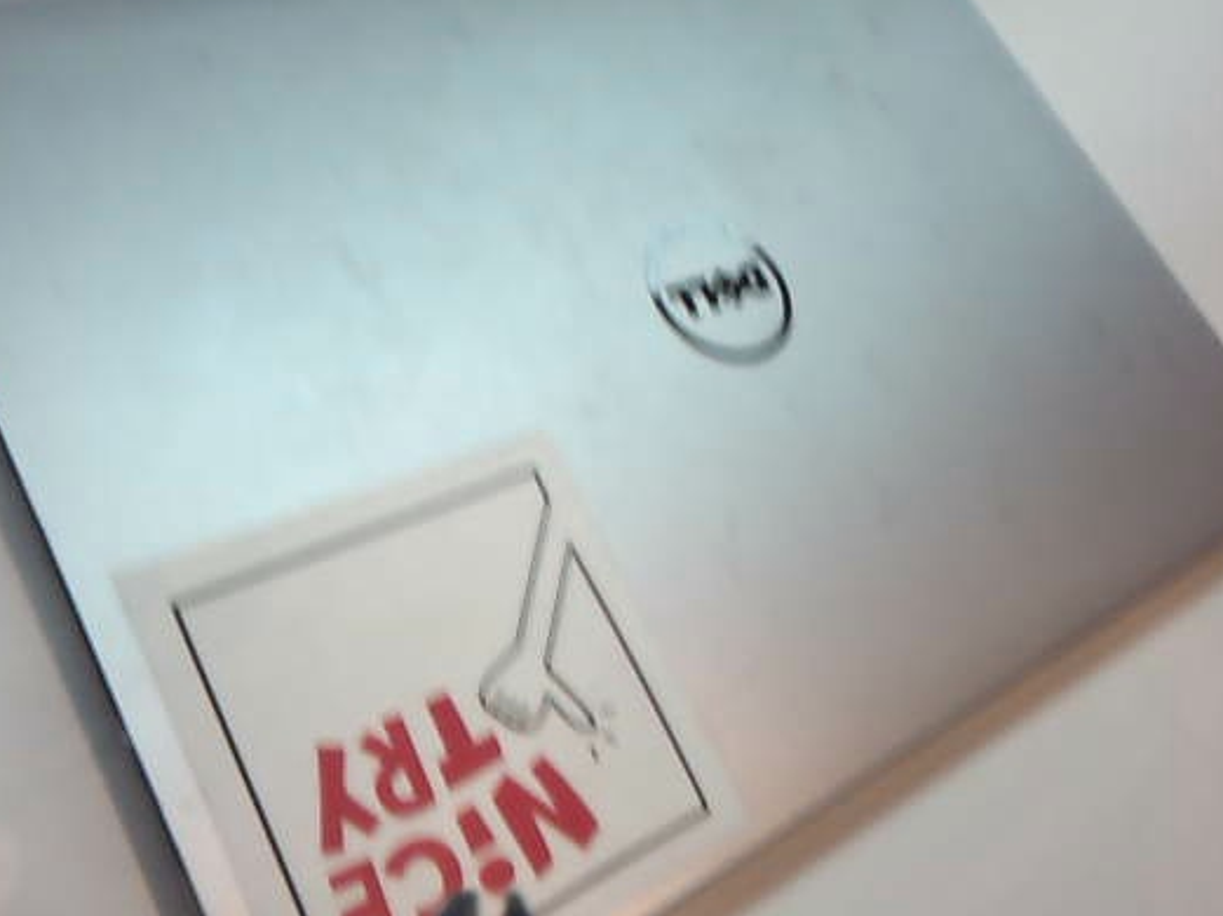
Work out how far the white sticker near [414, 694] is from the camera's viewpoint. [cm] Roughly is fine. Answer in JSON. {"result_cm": 20}
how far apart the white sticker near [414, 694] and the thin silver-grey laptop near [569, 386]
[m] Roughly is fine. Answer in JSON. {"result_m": 0.08}
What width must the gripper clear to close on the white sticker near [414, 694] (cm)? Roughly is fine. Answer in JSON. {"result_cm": 9}
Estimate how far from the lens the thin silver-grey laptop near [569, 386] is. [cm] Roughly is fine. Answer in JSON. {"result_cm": 24}
